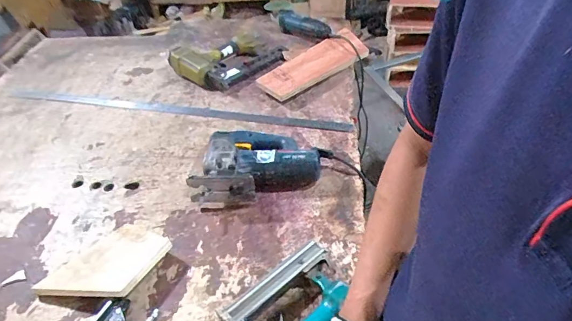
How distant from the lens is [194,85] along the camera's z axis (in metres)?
1.10

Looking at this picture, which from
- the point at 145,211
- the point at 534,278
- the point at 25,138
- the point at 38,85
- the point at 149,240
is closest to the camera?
the point at 534,278

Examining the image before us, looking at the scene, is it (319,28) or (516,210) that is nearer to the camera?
(516,210)

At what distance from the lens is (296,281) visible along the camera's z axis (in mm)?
659

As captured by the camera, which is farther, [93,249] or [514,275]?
[93,249]

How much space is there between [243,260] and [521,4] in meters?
0.59

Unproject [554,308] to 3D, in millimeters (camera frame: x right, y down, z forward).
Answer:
(148, 82, 215)

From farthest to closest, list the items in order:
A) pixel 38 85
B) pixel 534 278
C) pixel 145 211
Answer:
pixel 38 85
pixel 145 211
pixel 534 278

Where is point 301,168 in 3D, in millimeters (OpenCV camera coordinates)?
(31, 16, 800)

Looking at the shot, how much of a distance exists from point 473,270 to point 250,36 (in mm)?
1066

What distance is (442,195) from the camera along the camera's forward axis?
0.965ft

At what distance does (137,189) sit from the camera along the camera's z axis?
0.86m

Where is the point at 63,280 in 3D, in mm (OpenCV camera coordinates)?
(-381, 206, 672)

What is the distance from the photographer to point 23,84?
119.8 cm

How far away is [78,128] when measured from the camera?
40.51 inches

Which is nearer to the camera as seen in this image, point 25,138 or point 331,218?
point 331,218

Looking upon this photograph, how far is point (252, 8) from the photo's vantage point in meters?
2.75

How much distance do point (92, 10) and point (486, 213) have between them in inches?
112.50

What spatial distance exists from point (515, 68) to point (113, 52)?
4.435 feet

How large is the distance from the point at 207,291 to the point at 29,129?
2.389ft

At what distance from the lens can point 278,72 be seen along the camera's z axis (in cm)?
104.7

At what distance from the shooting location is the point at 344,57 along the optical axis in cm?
109.4

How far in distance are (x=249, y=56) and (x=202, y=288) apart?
72.2cm
